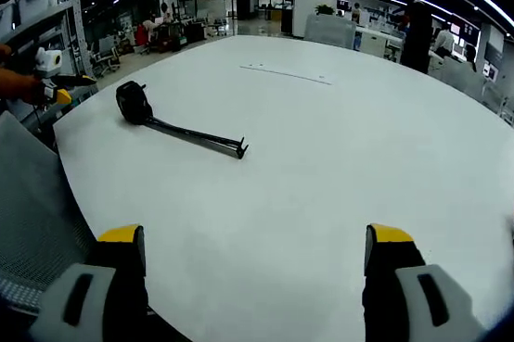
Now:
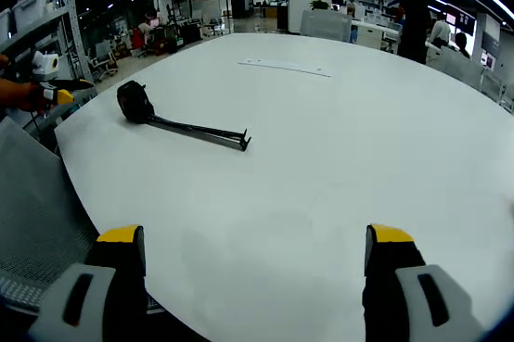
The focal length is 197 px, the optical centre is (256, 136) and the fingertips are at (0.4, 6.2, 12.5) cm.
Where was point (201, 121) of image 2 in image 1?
[199, 127]
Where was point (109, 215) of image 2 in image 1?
[107, 215]
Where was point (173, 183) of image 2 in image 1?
[168, 188]
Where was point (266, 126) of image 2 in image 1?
[265, 133]
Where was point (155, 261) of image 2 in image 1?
[154, 264]
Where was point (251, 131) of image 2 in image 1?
[249, 138]
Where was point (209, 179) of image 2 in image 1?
[204, 186]
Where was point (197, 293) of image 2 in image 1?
[196, 293]
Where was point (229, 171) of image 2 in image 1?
[226, 178]
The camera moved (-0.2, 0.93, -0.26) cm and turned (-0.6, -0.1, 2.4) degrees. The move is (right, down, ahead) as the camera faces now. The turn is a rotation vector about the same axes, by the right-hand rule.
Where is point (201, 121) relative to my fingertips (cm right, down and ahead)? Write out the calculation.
In image 1: (199, 127)
Lens distortion: small
With the camera's turn undone = (199, 127) rotated by (0.6, 0.1, -2.4) degrees = (199, 127)
Shift in y = 127 − 121 = 6 px, too small to triangulate
Depth ≈ 35.5 cm
Right of the camera ≈ -10.2 cm
Down from the camera ≈ -2.8 cm
Offset = (right, down, depth) − fingertips = (-10.2, -2.8, 35.5) − (0.4, 6.2, 12.5) = (-10.6, -9.0, 23.0) cm
If I closed now, would that point be between the fingertips? no
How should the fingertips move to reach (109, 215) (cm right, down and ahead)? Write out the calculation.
In image 1: (107, 215)
Lens distortion: too large to triangulate
Depth ≈ 19.5 cm
Right of the camera ≈ -19.8 cm
Down from the camera ≈ 10.7 cm
Offset = (right, down, depth) − fingertips = (-19.8, 10.7, 19.5) − (0.4, 6.2, 12.5) = (-20.2, 4.5, 7.0) cm
If I closed now, would that point be between the fingertips? no
